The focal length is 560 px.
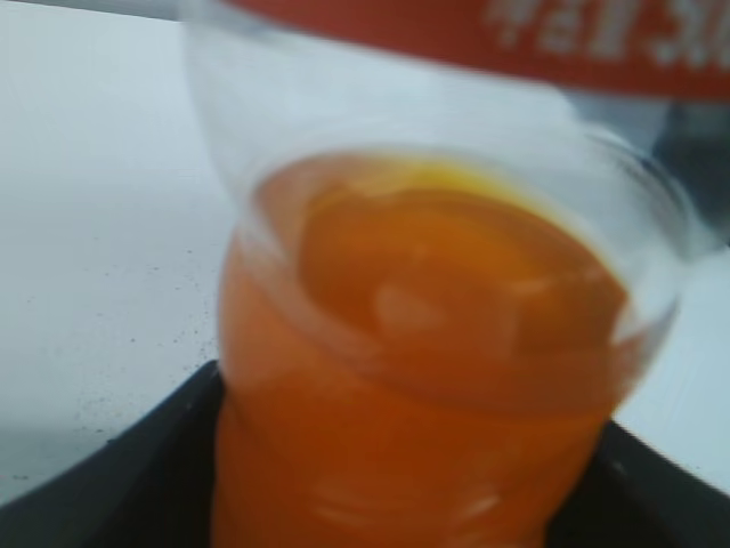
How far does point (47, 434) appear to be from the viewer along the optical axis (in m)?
0.14

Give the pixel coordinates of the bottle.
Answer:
[421, 344]

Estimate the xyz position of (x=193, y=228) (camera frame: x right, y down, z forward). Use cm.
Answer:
(-6.6, -1.0, 21.8)

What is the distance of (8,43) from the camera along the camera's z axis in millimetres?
355

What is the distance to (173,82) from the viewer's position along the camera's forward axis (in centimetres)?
33.4

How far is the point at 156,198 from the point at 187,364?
9.6 centimetres

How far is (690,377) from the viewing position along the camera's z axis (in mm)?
192

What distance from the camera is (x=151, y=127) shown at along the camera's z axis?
285 millimetres

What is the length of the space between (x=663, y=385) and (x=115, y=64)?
1.108 feet

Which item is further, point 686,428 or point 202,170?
point 202,170

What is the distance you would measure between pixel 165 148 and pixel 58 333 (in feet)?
0.41

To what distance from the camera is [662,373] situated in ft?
0.63

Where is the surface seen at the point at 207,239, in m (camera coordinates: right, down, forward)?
(-0.060, -0.006, 0.213)

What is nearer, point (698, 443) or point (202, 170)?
point (698, 443)

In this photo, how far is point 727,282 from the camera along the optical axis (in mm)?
237

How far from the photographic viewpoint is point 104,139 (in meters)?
0.27

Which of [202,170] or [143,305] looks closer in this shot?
[143,305]

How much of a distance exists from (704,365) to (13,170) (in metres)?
0.28
